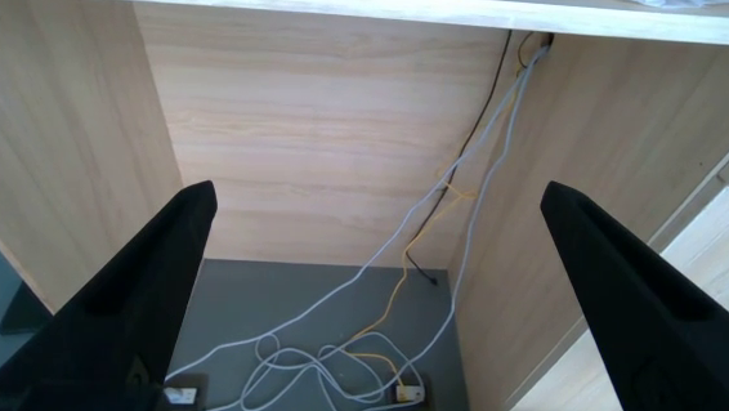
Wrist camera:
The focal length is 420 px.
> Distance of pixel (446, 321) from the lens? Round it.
around 117 centimetres
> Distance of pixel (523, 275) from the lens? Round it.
around 82 centimetres
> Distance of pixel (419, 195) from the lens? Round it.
around 108 centimetres
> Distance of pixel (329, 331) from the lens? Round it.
around 113 centimetres
